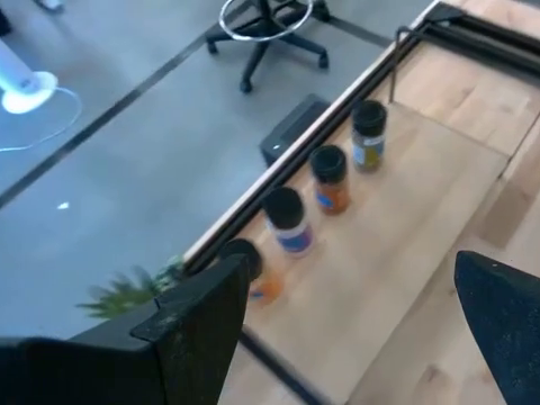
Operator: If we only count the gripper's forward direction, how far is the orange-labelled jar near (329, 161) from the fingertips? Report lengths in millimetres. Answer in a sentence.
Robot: The orange-labelled jar near (329, 161) lies ahead of the gripper tips, along the gripper axis, by 311mm.
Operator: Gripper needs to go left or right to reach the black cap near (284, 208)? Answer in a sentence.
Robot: The black cap near (284, 208) is positioned to the gripper's left.
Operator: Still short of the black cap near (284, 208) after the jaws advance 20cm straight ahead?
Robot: Yes
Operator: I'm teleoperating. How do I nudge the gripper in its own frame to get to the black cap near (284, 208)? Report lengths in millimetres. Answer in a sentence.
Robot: In the gripper's frame, the offset from the fingertips to the black cap near (284, 208) is 44mm to the left, 80mm down and 266mm forward.
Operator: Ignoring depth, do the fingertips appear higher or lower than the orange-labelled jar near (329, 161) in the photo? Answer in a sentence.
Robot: In the photo, the fingertips appear lower than the orange-labelled jar near (329, 161).
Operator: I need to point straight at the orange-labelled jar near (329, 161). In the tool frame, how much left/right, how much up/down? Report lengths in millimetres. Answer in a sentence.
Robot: The sideways and vertical offset from the gripper's axis to the orange-labelled jar near (329, 161) is 4mm to the right and 39mm down.
